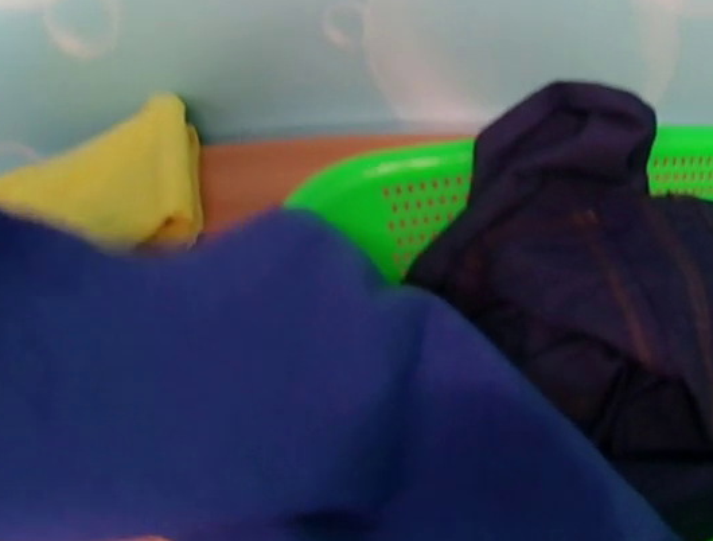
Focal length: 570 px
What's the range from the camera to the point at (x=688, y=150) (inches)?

~12.2 in

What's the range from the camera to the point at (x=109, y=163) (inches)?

~19.2 in

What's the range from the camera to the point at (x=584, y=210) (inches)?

~12.1 in

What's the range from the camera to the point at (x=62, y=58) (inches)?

~20.5 in

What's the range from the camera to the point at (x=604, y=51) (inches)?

~17.4 in

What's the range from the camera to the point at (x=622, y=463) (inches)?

~10.1 in

